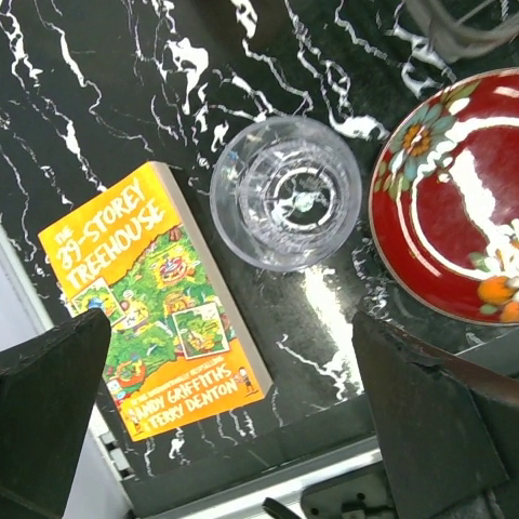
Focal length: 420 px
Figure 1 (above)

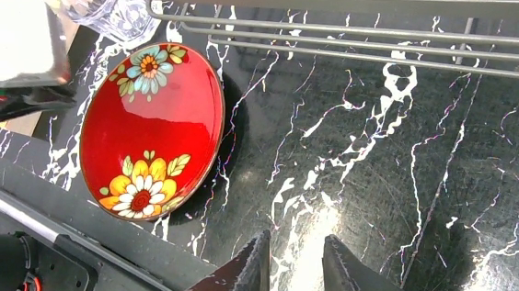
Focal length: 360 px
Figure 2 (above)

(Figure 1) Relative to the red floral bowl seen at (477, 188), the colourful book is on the left in the image.
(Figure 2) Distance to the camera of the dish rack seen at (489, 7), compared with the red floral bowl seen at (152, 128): closer.
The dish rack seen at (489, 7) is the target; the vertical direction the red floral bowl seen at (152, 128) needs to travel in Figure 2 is up.
